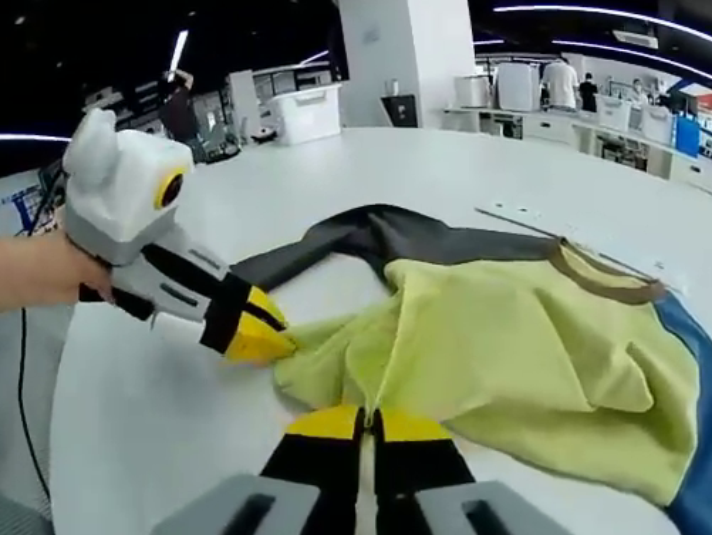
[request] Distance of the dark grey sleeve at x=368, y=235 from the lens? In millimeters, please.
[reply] Looks like 319 mm.
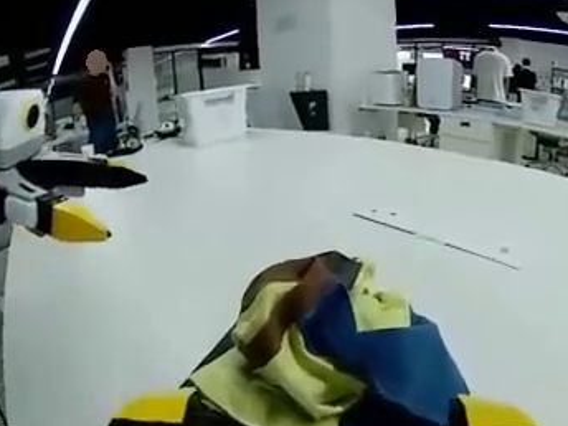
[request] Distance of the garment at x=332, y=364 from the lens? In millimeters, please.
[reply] Looks like 218 mm.
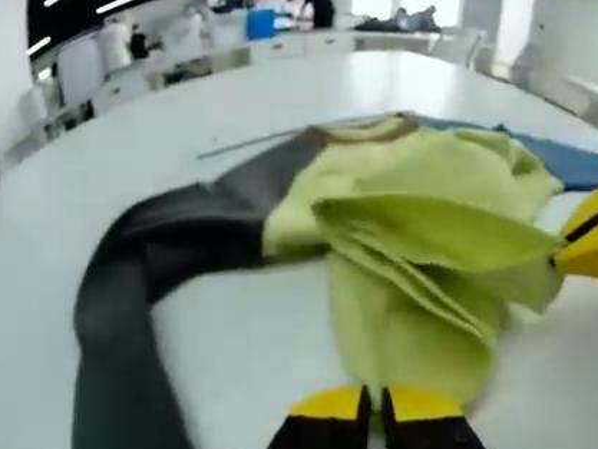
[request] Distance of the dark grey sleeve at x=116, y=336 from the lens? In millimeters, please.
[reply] Looks like 140 mm.
